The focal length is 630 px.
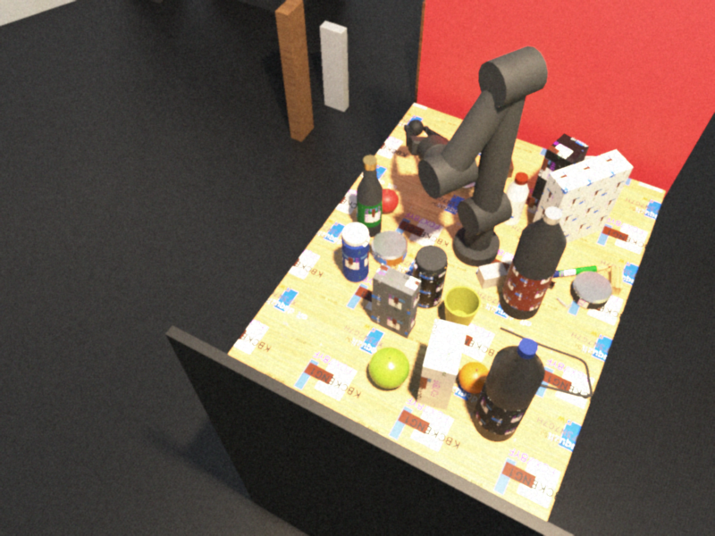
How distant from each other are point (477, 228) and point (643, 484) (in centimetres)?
120.9

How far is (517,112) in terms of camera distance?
1130 millimetres

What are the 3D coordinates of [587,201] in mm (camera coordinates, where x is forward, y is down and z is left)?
(1385, -146, -505)

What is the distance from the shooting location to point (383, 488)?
3.732 feet

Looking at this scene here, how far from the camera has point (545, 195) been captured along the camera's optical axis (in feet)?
4.554

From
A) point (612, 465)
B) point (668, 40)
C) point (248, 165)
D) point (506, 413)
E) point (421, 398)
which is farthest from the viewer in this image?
point (248, 165)

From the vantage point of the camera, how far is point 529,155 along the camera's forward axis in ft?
5.488

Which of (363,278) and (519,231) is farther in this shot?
(519,231)

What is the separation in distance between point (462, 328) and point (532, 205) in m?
0.510

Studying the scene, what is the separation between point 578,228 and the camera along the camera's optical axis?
1.468m

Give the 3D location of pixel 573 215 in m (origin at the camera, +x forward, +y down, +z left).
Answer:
(1.409, -0.117, -0.482)

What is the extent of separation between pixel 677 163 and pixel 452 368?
0.887 m

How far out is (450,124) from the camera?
1.744 metres

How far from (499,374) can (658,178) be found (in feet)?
2.966

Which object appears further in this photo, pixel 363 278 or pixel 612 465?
pixel 612 465

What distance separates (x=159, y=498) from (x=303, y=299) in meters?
1.008

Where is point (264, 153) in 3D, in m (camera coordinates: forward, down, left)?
(2.872, -0.522, 0.425)

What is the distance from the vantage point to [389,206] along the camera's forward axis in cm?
152.5

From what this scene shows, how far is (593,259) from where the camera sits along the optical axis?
1.477m

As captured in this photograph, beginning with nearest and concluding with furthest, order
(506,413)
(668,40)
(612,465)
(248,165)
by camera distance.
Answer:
1. (506,413)
2. (668,40)
3. (612,465)
4. (248,165)

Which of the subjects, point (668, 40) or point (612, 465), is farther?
point (612, 465)

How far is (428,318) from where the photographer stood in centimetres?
138.8

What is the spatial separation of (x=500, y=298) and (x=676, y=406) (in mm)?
1149
